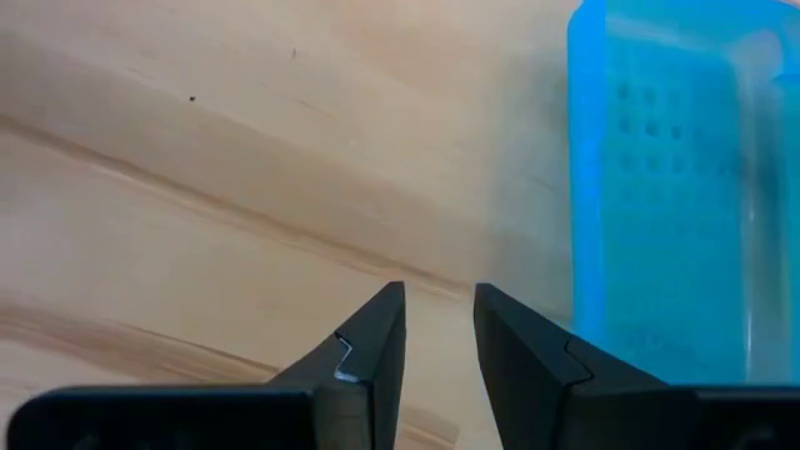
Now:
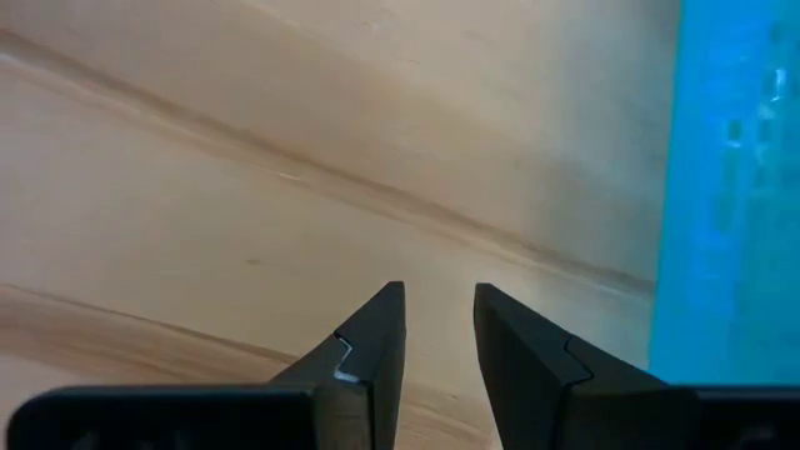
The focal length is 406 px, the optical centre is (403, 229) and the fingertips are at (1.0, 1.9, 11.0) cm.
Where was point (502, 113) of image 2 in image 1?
[451, 197]
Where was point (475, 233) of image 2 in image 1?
[428, 281]
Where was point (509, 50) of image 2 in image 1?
[453, 154]
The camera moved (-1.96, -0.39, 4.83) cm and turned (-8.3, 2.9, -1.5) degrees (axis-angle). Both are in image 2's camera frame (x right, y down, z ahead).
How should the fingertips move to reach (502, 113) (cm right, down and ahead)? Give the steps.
Match in image 1: (451, 197)
Lens distortion: small
Without the rotation = (451, 197) rotated by (8.3, -2.9, 1.5) degrees = (433, 138)
Disparity in x = 433 - 502 = -69 px
Pixels from centre = 433 - 403 = 30 px
Depth = (focal length * move right - pixels from centre * move ahead) / disparity = (406 * (-1.96) - 30 * 4.83) / (-69) = (-795.76 - 144.9) / (-69) = -940.66 / (-69) = 13.6 cm
Right of the camera = (x - centre x) * depth / focal length = (502 - 403) * 13.6 / 406 = 3.3 cm
Down from the camera = (y - centre y) * depth / focal length = (113 - 229) * 13.6 / 406 = -3.9 cm
Offset = (right, down, depth) - fingertips = (3.3, -3.9, 13.6) - (1.0, 1.9, 11.0) = (2.3, -5.8, 2.6) cm
Between the fingers? no
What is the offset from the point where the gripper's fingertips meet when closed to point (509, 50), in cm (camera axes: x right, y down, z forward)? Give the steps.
Match in image 1: (453, 154)
Lens distortion: small
Without the rotation = (453, 154) rotated by (8.3, -2.9, 1.5) degrees = (437, 93)
Disparity in x = 437 - 509 = -72 px
Pixels from centre = 437 - 403 = 34 px
Depth = (focal length * move right - pixels from centre * move ahead) / disparity = (406 * (-1.96) - 34 * 4.83) / (-72) = (-795.76 - 164.22) / (-72) = -959.98 / (-72) = 13.3 cm
Right of the camera = (x - centre x) * depth / focal length = (509 - 403) * 13.3 / 406 = 3.5 cm
Down from the camera = (y - centre y) * depth / focal length = (50 - 229) * 13.3 / 406 = -5.9 cm
Offset = (right, down, depth) - fingertips = (3.5, -5.9, 13.3) - (1.0, 1.9, 11.0) = (2.5, -7.8, 2.3) cm
Between the fingers? no
